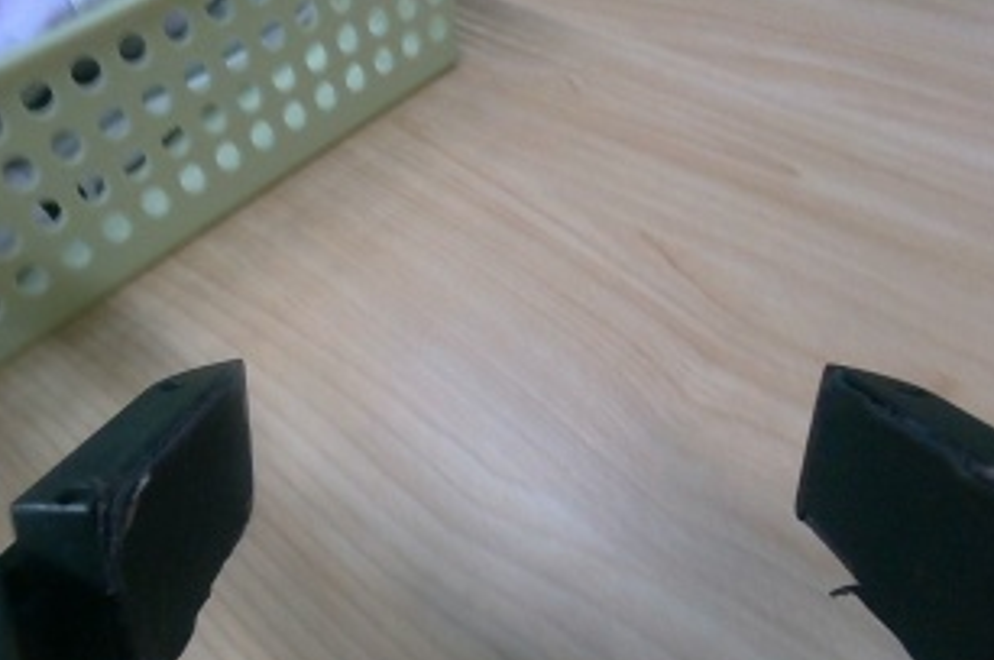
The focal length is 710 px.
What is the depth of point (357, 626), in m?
0.16
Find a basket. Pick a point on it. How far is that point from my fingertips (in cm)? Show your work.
Where the fingertips would meet: at (511, 412), depth ≈ 11.2 cm
Basket: at (21, 186), depth ≈ 19.8 cm
Forward = object depth - fingertip depth = 19.8 - 11.2 = 8.6 cm
Right of the fingertips ≈ -13.2 cm
Down from the fingertips ≈ -5.9 cm
Total distance = sqrt(forward^2 + right^2 + down^2) = sqrt(8.6^2 + (-13.2)^2 + (-5.9)^2) = 16.8 cm
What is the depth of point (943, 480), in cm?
7.0
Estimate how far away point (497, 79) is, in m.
0.30
